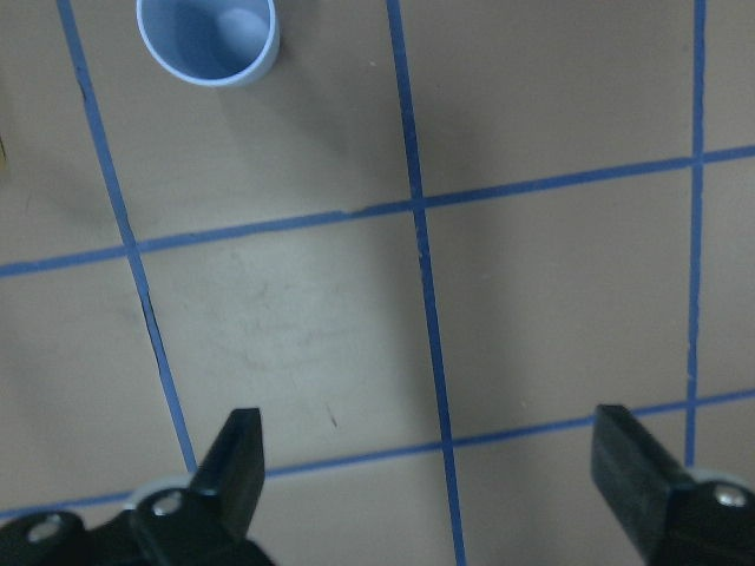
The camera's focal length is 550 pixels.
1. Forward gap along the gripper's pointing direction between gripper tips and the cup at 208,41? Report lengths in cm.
28.5 cm ahead.
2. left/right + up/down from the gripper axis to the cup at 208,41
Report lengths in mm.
Move the gripper 151 mm left and 161 mm up.
